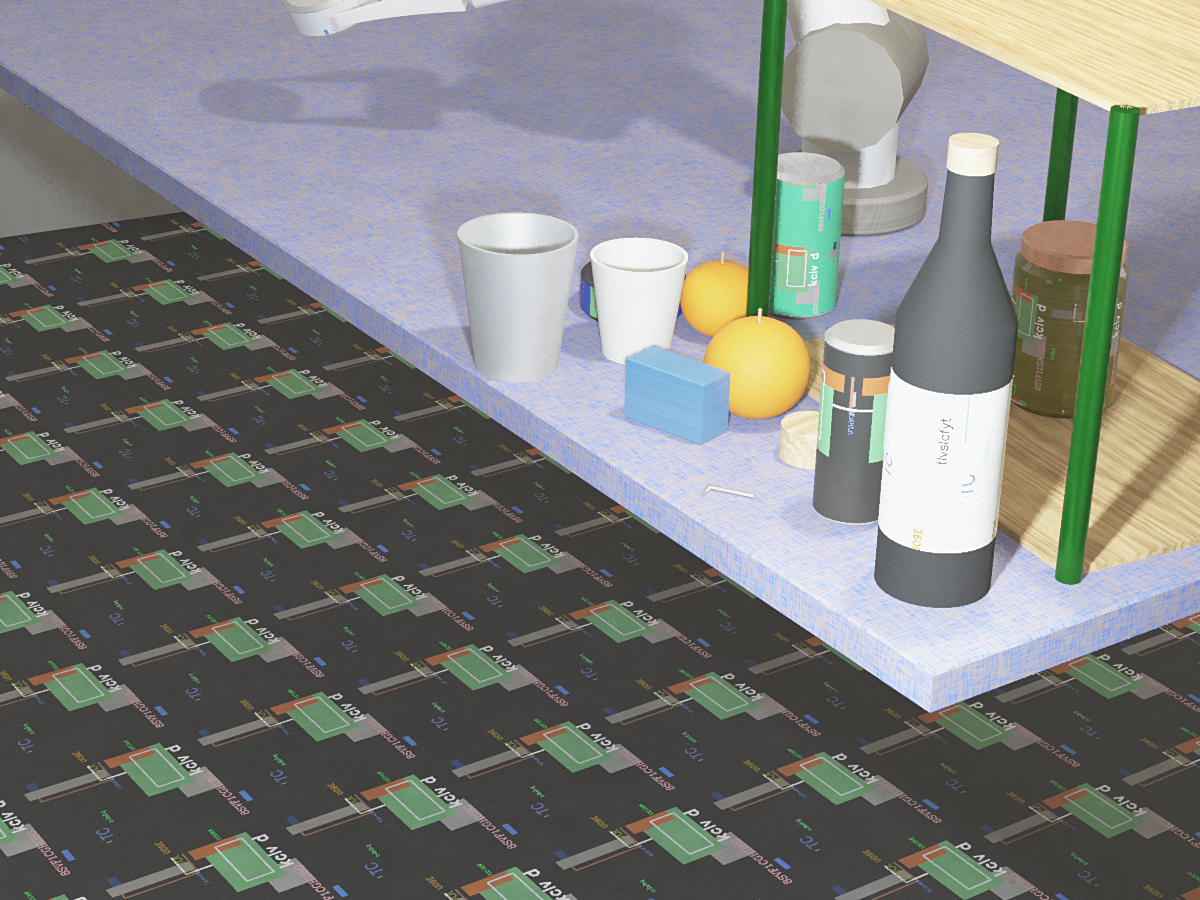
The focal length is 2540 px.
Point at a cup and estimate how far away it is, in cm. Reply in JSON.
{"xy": [637, 294], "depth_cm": 192.5}
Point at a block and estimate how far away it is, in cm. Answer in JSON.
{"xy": [677, 395], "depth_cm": 183.3}
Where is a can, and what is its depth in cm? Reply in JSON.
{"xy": [852, 422], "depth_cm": 168.8}
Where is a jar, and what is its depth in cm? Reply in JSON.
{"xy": [1056, 316], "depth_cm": 184.1}
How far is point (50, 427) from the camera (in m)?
3.729
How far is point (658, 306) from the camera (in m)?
1.935
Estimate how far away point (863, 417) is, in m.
1.686
